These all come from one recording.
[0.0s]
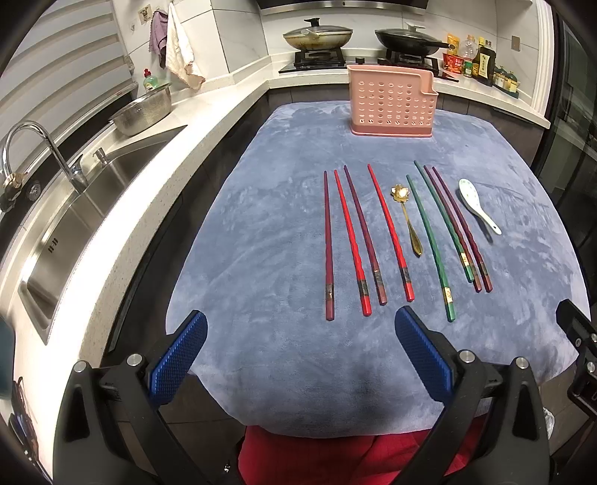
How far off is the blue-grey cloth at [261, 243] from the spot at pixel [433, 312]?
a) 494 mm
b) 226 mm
b
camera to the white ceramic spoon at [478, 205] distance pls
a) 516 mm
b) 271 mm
b
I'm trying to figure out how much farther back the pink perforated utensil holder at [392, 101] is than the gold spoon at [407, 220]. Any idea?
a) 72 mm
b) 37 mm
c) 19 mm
a
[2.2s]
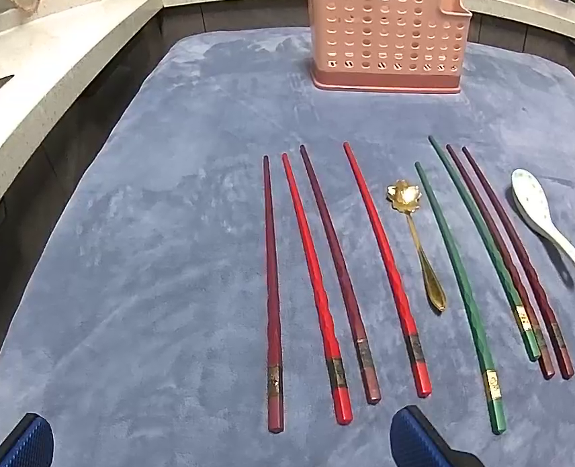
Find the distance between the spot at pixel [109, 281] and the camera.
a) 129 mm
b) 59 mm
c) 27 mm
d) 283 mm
d
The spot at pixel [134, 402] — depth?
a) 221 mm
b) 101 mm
a
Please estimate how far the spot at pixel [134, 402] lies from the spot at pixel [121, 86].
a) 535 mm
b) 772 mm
a
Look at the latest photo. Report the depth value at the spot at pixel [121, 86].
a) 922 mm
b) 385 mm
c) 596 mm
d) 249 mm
c
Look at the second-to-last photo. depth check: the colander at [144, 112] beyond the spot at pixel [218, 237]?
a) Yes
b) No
a
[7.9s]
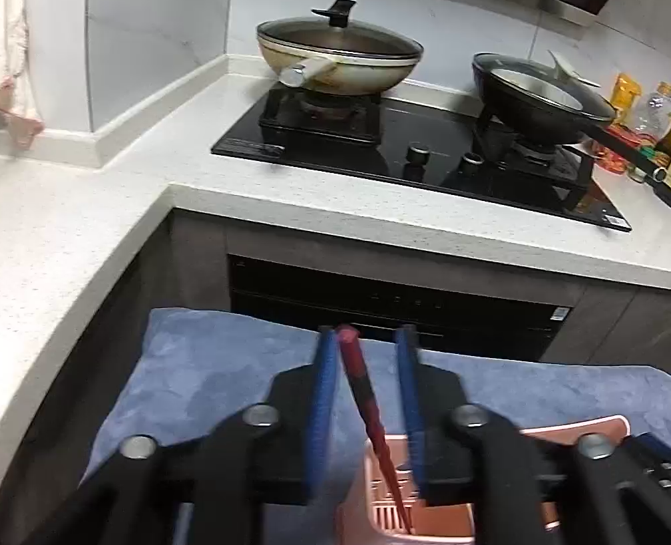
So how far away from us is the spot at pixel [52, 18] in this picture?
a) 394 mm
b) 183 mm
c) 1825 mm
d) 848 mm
a
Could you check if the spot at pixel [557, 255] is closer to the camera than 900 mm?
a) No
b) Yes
b
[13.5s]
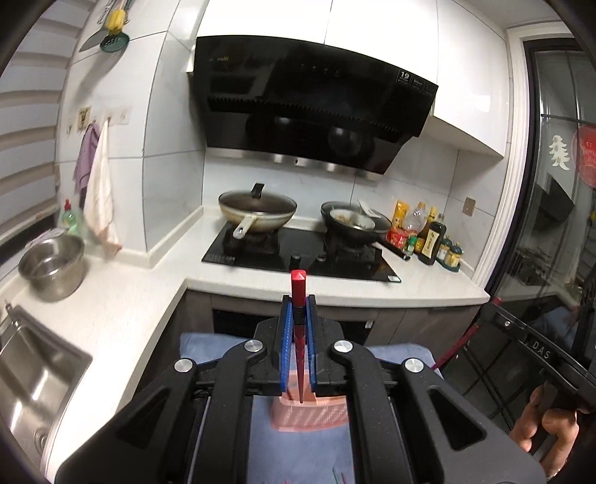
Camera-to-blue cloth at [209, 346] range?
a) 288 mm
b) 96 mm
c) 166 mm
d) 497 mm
d
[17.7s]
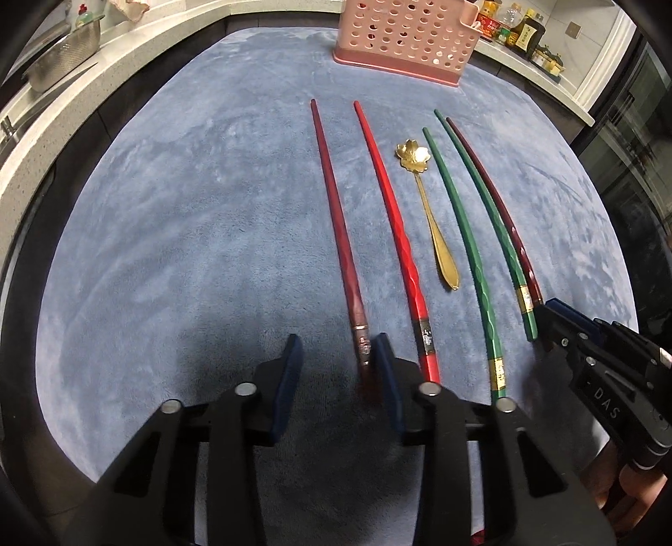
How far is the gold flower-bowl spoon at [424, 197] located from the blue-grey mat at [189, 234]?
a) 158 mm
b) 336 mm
a
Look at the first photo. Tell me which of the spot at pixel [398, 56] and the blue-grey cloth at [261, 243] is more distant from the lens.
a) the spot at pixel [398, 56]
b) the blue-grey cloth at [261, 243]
a
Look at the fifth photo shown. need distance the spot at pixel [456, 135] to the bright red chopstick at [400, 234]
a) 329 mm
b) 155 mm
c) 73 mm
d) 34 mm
b
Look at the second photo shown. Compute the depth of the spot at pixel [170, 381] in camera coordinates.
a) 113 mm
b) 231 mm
b
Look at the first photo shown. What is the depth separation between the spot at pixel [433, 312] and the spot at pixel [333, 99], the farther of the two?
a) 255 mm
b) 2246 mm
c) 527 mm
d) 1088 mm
c
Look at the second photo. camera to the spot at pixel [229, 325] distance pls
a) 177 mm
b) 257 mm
b
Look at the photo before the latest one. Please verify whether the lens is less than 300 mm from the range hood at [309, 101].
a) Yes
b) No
b
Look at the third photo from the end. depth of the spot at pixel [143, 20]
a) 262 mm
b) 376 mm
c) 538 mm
c
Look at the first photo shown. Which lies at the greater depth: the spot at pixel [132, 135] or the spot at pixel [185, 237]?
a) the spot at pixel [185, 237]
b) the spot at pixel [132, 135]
b
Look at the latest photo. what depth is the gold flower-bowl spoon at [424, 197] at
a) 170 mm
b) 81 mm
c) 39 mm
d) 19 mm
a
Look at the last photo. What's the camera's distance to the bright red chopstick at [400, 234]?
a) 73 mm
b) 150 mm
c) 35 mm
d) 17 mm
b
